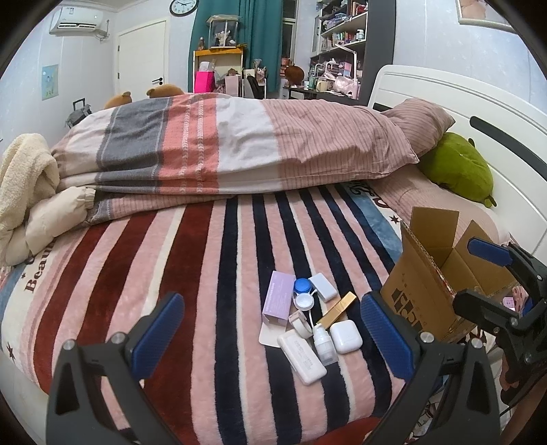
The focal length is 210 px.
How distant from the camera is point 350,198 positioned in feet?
2.019

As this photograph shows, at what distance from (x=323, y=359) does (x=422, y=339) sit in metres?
0.226

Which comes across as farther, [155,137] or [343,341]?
[155,137]

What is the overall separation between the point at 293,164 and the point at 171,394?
550mm

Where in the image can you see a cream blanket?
(27, 191)

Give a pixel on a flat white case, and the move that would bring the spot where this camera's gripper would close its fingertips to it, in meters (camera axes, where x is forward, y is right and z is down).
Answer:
[301, 356], offset (0.112, 0.039, 0.131)

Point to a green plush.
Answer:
(456, 169)

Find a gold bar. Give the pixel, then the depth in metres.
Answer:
(337, 309), 0.307 metres

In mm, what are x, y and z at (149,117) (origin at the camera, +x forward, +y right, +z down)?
(477, -367, -339)

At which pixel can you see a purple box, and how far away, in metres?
[278, 299], 0.303 metres

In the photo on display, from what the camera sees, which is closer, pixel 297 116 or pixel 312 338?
pixel 312 338

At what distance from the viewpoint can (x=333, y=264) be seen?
1.316 ft

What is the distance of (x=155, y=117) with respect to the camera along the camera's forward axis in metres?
0.485

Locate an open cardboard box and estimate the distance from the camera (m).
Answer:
(434, 284), 0.188 m

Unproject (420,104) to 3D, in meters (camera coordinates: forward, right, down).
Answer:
(0.480, 0.502, -0.432)

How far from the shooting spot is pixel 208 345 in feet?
0.841

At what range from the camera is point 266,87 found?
2243mm

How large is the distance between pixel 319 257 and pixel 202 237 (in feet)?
0.818

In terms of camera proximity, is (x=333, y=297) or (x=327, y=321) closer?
(x=327, y=321)

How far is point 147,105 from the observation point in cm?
48.3

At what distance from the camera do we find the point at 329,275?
1.243ft

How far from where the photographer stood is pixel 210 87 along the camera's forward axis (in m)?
2.010

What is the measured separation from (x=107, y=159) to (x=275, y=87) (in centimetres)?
258.3
